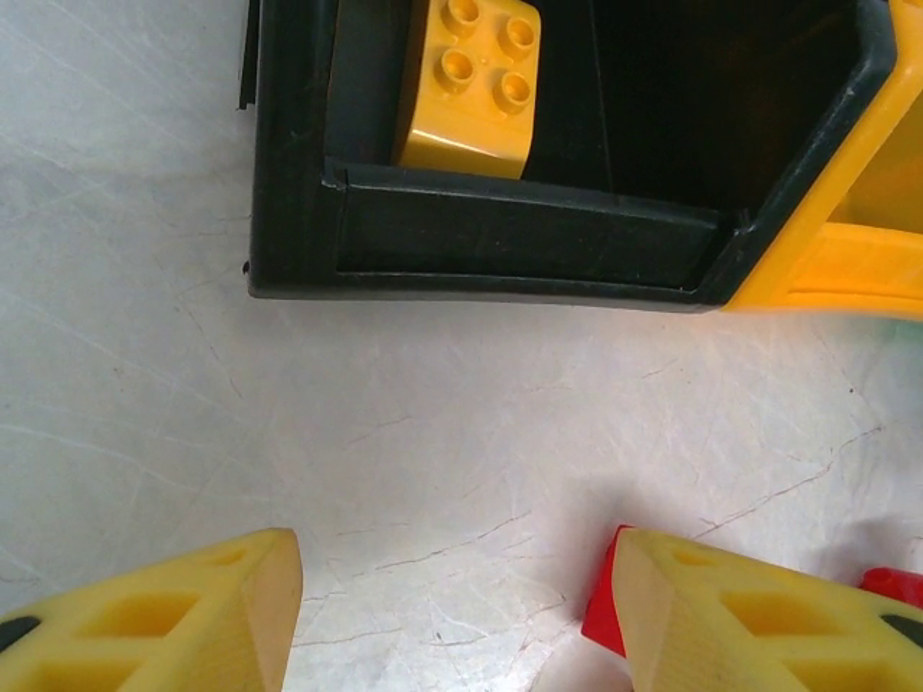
three-part gripper move to the black container at <690, 116> - right 64 millimeters, up 62 millimeters and forward 98 millimeters
